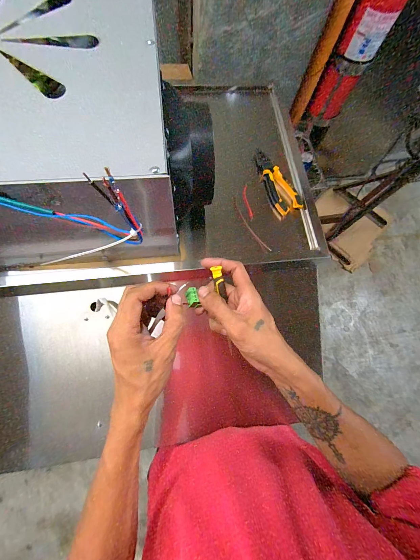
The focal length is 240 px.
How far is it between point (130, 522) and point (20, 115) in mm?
459

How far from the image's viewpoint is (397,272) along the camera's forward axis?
68.49 inches

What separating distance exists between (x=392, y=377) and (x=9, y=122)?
203.6 cm

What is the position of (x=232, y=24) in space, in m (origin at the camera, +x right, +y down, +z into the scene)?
(0.076, -0.865, 0.825)

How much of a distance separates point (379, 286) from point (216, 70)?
5.277 feet

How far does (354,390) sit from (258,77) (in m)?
1.718

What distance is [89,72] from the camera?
0.290 meters

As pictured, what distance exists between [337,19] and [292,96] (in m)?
0.268

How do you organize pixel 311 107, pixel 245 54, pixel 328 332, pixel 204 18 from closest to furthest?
1. pixel 204 18
2. pixel 245 54
3. pixel 311 107
4. pixel 328 332

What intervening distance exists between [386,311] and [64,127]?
6.405 ft

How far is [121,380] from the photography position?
9.84 inches

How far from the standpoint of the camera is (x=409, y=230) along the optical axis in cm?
182.3

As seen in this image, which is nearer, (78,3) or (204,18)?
(78,3)

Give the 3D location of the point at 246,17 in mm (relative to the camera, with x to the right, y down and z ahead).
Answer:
(123, -882, 817)

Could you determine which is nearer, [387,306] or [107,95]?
[107,95]

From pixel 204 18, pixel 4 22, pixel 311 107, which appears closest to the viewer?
pixel 4 22

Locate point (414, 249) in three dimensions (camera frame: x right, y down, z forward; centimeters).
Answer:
(151.7, -23.0, 180.6)

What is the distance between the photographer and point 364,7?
3.116 ft

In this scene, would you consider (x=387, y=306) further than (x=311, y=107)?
Yes

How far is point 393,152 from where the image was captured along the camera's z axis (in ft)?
4.842

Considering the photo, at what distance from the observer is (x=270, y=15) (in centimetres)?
82.2

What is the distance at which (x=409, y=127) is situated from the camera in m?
1.159

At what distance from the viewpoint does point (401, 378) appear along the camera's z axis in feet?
5.093
